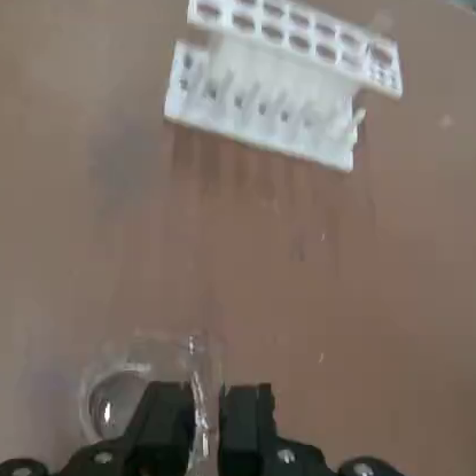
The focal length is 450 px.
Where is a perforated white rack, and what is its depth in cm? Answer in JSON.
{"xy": [278, 77], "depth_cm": 45.2}
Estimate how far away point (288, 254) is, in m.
0.439
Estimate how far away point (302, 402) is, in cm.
38.5
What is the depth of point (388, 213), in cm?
50.6
